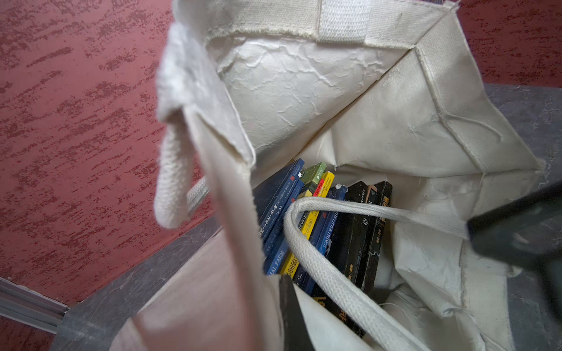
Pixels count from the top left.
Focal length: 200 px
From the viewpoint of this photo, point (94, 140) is 0.367 m away.
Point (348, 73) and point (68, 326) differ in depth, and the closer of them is point (348, 73).
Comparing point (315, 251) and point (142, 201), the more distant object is point (142, 201).
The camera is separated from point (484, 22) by 0.495 m.
